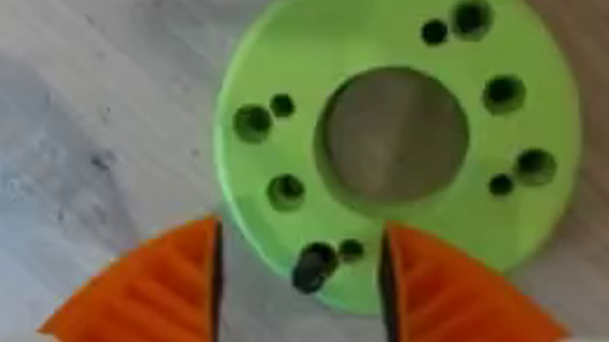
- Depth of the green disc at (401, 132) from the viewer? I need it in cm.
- 23.1cm
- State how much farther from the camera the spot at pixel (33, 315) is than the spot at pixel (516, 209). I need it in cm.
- 4.3cm
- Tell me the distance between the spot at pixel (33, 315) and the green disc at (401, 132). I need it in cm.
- 12.3cm
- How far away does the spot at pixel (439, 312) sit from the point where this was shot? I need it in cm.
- 17.3cm
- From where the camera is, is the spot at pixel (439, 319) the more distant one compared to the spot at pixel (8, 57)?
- no
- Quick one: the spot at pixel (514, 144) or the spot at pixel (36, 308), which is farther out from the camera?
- the spot at pixel (36, 308)
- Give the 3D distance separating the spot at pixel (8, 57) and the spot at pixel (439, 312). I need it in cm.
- 14.4cm
